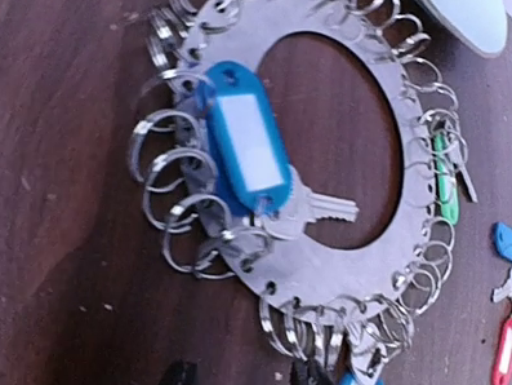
In this photo, which edge of the blue-tagged key at pixel 243,128 faces toward the blue tag at pixel 507,238: left or right?
Options: right | left
right
Turn the image a quarter turn anticlockwise: which of the blue tag at pixel 507,238 or the blue-tagged key at pixel 243,128 is then nearer the right-hand edge?
Options: the blue tag | the blue-tagged key
the blue tag
The arm nudges the blue-tagged key at pixel 243,128 directly toward the blue tag at pixel 507,238. In which image direction does the blue-tagged key at pixel 243,128 move, left or right?
Options: right | left
right
With one ping from a sonar on the camera, would it pick up the echo off the blue-tagged key at pixel 243,128 after the one off the blue tag at pixel 507,238?
Options: yes | no
no
